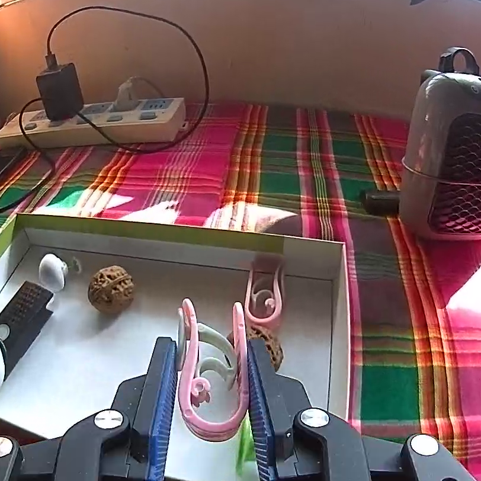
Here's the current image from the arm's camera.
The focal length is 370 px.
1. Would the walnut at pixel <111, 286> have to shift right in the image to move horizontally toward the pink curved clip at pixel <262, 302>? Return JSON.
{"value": "yes"}
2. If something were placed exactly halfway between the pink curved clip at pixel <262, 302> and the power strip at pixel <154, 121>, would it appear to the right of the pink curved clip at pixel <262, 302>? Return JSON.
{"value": "no"}
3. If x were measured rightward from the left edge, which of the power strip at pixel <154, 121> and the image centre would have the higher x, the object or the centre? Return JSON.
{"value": "the centre"}
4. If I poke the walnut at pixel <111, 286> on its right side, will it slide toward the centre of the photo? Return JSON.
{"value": "no"}
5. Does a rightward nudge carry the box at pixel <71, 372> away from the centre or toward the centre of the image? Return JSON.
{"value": "toward the centre"}
